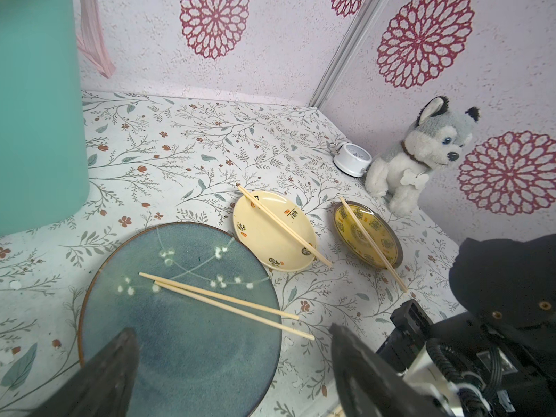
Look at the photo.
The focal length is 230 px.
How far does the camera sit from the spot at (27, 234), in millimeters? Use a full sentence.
From the lens, the spot at (27, 234) is about 228 millimeters away.
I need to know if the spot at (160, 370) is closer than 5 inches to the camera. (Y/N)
N.
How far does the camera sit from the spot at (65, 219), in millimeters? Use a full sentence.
The range from the camera to the spot at (65, 219) is 256 millimeters.
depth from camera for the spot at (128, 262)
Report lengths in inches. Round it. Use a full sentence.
Relative to the camera, the spot at (128, 262) sits at a depth of 10 inches.
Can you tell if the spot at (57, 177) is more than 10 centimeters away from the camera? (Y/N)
Y.
